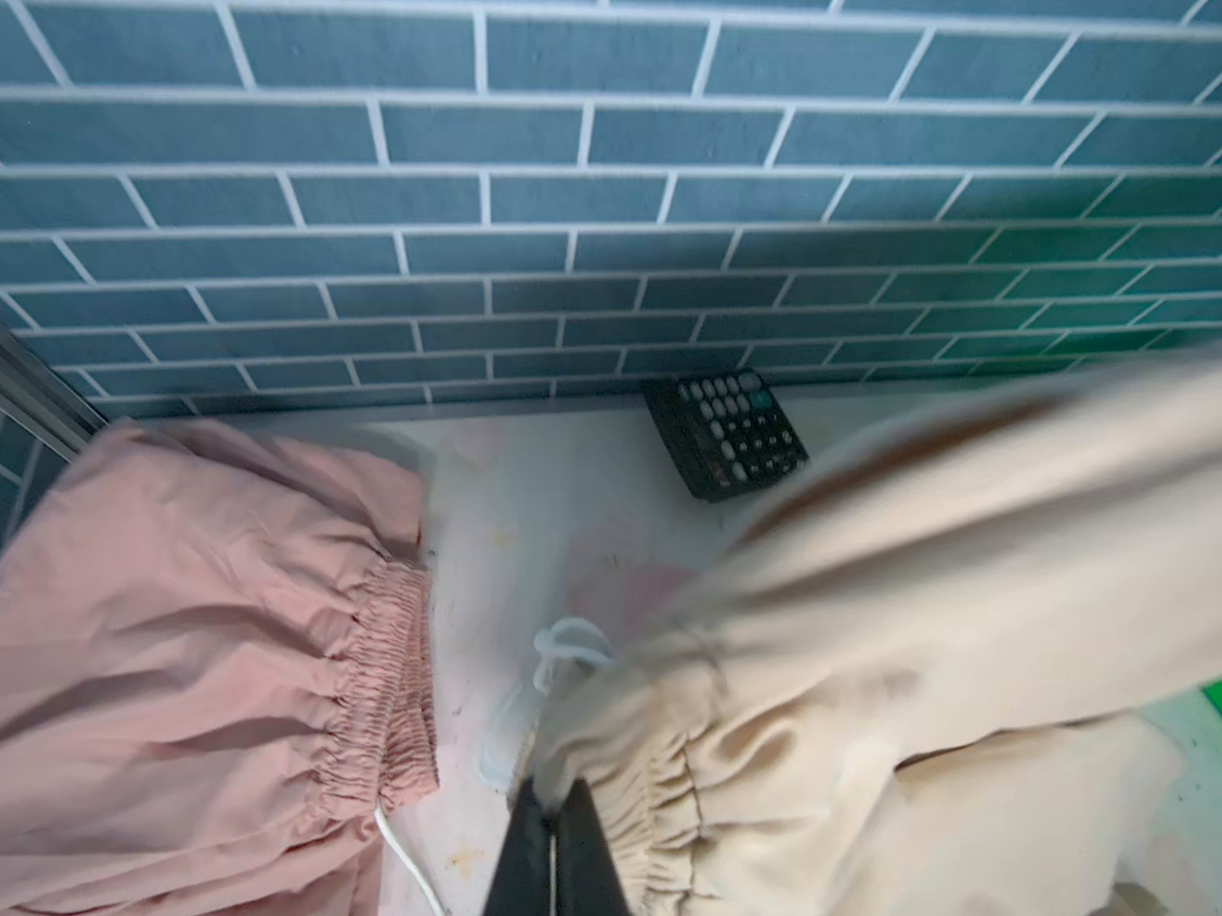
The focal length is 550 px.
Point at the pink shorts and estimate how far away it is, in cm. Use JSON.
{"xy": [181, 720], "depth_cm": 31.0}
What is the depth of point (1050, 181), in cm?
40.3
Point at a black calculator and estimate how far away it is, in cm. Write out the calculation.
Location: (725, 429)
Edges: (699, 376), (756, 489)
Size in pixels = √((756 − 699)² + (489 − 376)²) = 127 px
Actual size ≈ 11.4 cm
Depth = focal length × actual size / size in pixels = 550 × 11.4 / 127 = 49.4 cm
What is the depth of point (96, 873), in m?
0.277
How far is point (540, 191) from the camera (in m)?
0.342
